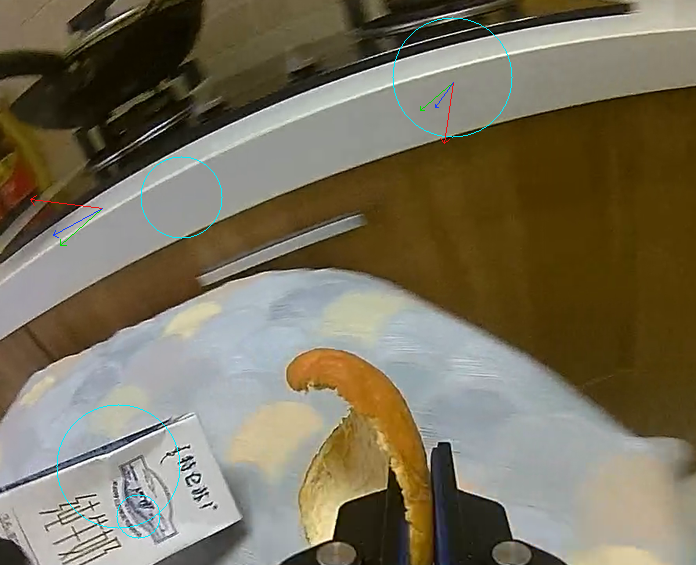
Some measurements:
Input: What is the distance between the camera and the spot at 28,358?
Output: Around 450 mm
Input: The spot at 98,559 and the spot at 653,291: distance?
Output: Around 516 mm
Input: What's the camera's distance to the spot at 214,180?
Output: Around 345 mm
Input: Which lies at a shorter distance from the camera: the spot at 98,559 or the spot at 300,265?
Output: The spot at 98,559
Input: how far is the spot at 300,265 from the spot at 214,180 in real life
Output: Around 104 mm
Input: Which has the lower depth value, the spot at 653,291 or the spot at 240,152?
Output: The spot at 240,152
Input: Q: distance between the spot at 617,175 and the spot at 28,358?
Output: Around 616 mm
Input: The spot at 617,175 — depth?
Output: Around 358 mm
